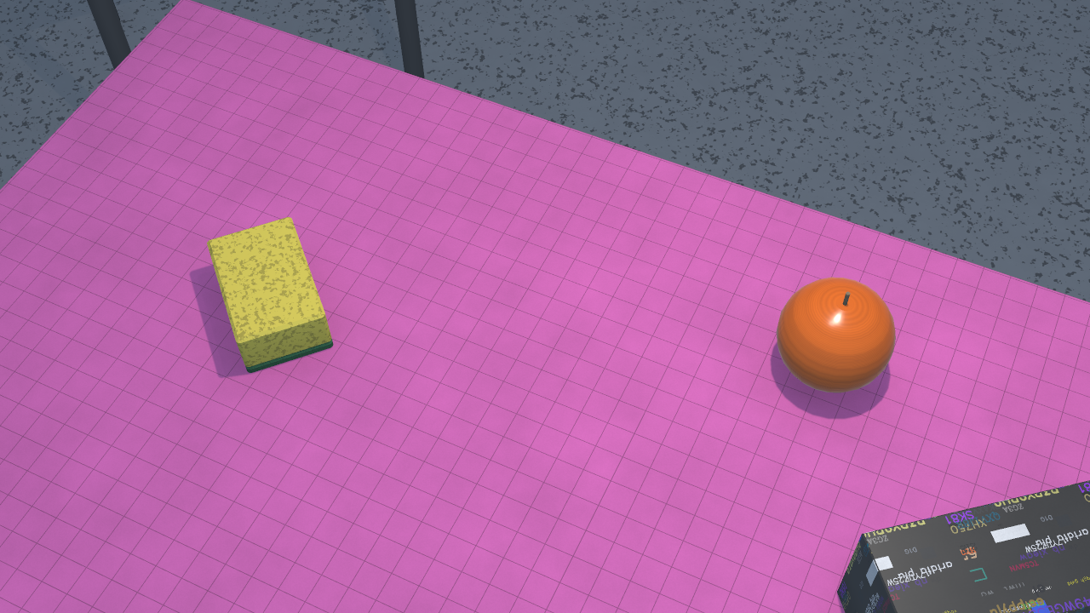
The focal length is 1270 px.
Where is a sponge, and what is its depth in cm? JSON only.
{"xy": [269, 295], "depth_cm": 79.1}
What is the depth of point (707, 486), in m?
0.750
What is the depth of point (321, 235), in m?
0.866
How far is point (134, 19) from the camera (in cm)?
203.2
